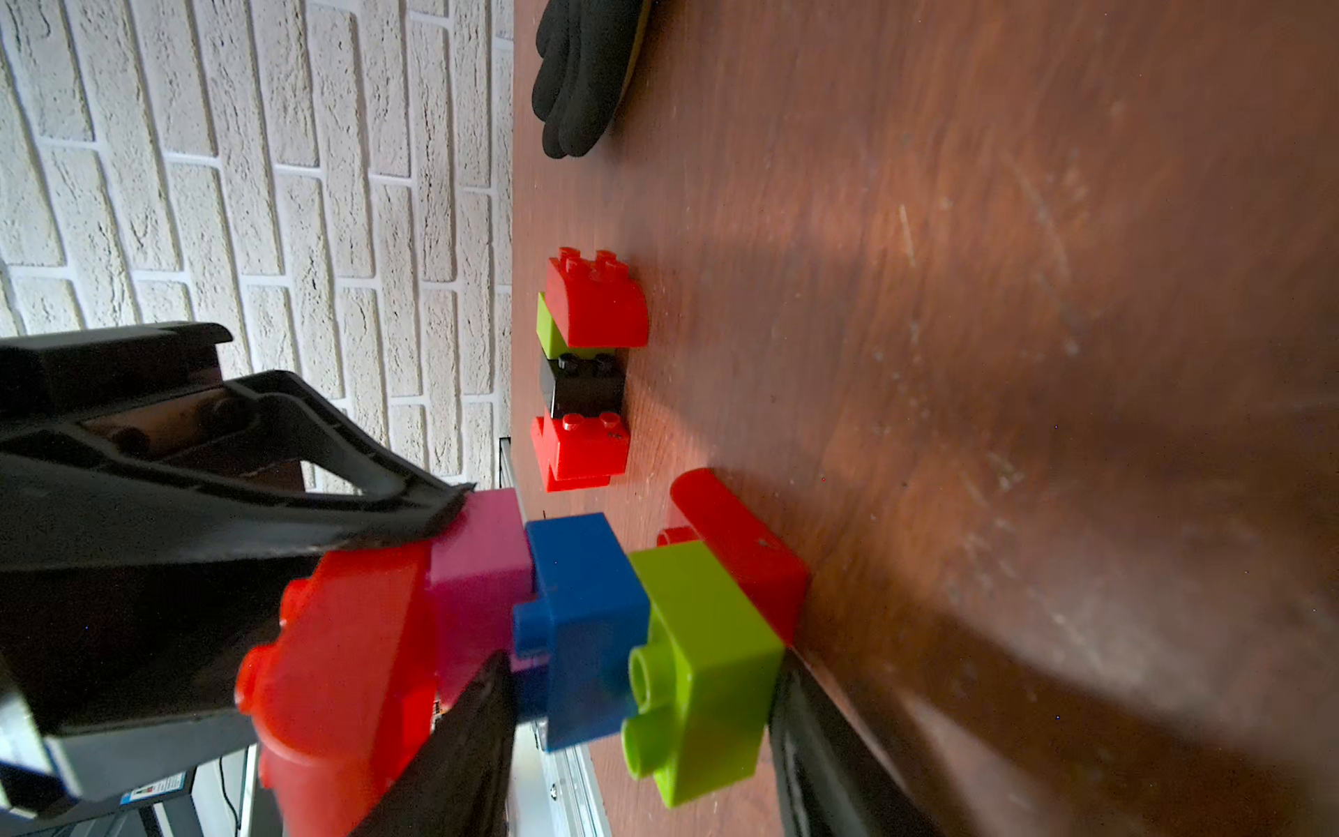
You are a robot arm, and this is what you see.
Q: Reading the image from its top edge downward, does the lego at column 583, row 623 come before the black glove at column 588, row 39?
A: No.
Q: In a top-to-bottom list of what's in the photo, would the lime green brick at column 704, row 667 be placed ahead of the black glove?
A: No.
